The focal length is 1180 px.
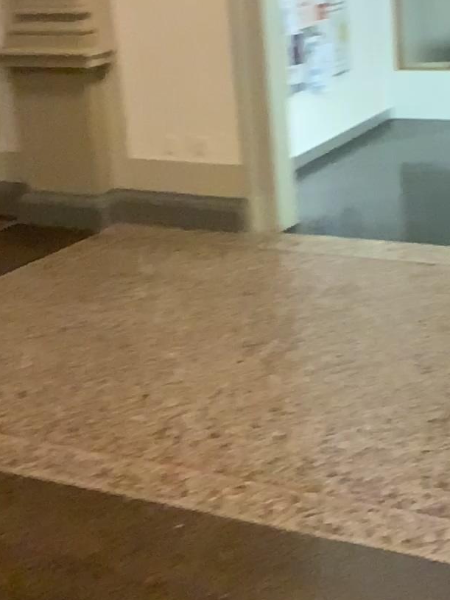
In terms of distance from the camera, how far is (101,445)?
352 centimetres

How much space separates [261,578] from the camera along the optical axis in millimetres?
2761

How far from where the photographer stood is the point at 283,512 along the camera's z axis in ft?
9.99

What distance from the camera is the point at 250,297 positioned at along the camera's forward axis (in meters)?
4.67

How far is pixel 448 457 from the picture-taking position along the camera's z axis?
324cm

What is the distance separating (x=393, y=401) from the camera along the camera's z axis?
363 cm

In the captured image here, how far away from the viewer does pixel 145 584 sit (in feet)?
9.13

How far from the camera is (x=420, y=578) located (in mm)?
2692

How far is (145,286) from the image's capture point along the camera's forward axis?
4.90 meters
